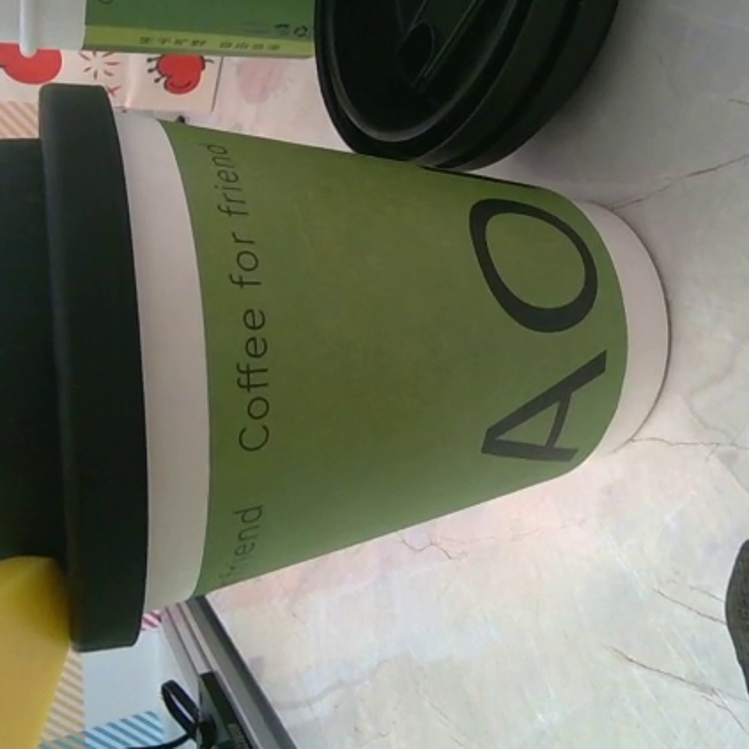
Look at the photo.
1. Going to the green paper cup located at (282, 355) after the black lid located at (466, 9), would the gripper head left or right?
left
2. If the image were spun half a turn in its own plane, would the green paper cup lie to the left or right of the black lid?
right
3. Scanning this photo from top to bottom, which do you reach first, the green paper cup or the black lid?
the black lid
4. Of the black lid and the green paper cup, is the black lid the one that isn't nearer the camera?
yes
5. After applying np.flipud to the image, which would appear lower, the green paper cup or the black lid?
the black lid
